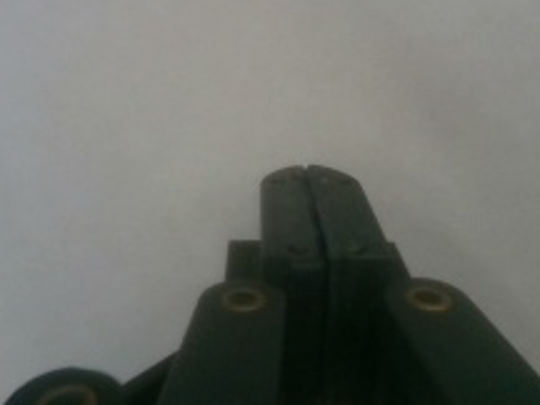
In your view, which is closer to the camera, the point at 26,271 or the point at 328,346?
the point at 328,346

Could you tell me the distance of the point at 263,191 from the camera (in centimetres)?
9.3

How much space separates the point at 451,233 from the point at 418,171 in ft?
0.052

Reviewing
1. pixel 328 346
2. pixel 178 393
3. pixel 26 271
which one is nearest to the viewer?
pixel 178 393

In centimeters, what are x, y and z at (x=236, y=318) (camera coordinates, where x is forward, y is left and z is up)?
(6.7, 0.4, -1.4)

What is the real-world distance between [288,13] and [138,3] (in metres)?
0.041

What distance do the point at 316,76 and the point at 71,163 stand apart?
2.55 inches

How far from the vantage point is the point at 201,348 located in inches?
2.44

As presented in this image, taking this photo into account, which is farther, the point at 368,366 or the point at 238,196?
the point at 238,196

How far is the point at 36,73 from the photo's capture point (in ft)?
0.462

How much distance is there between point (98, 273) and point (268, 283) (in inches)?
2.49

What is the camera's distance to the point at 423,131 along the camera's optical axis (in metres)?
0.129

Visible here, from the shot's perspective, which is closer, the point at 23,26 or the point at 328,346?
the point at 328,346

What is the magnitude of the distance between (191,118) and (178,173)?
0.048ft

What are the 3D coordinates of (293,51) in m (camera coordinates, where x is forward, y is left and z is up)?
(0.137, -0.006, 0.039)

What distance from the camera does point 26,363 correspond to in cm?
12.2

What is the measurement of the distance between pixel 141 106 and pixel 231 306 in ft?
0.267

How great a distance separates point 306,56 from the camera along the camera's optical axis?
0.137m

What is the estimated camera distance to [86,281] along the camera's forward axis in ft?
0.411

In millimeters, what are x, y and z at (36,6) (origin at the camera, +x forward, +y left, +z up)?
(146, 65, 55)

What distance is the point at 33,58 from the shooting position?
142 millimetres

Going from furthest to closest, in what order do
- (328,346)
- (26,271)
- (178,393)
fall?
(26,271) → (328,346) → (178,393)

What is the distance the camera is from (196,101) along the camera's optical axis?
0.135 m
